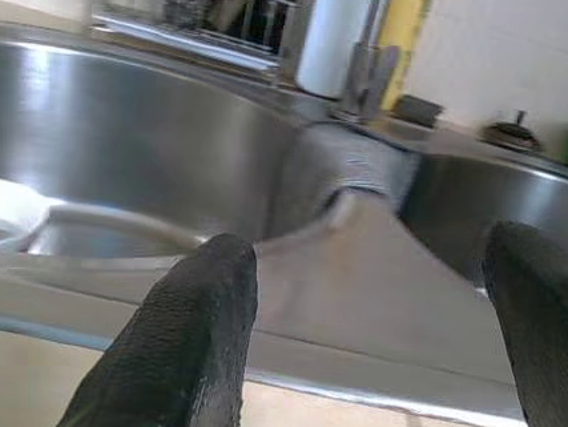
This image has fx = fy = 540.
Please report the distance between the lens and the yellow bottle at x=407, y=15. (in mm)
554 mm
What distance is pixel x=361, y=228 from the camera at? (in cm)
30.5 cm
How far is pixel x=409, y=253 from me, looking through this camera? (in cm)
28.5 cm
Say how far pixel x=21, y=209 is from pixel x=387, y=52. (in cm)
34.6 cm
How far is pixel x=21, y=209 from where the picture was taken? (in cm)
48.9 cm
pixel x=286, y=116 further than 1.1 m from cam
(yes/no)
no
